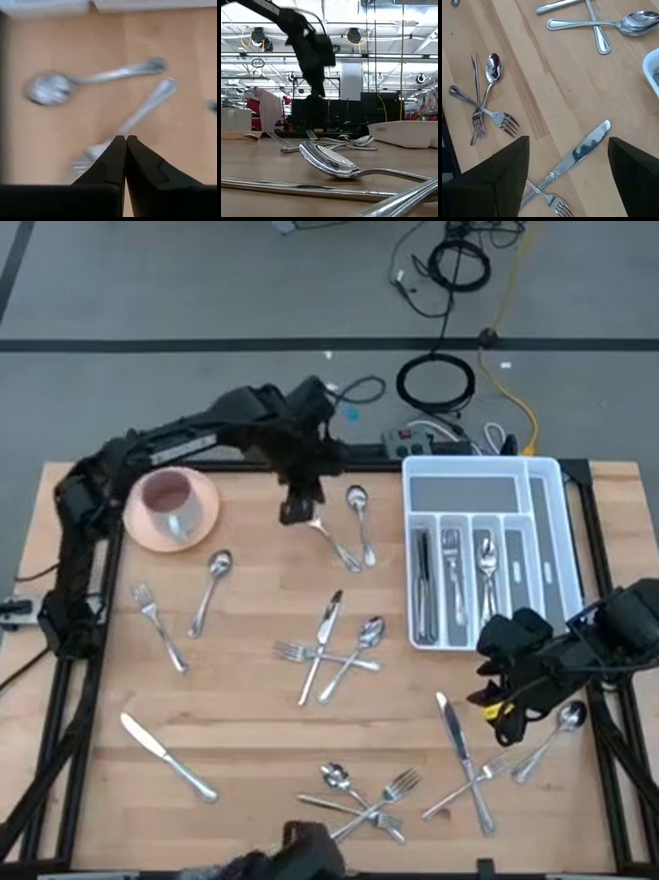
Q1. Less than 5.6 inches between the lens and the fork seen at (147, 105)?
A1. Nope

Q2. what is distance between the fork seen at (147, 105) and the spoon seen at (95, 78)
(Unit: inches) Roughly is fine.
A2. 3 inches

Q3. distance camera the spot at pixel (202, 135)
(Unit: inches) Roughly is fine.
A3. 10 inches

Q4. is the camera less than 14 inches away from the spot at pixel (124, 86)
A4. Yep

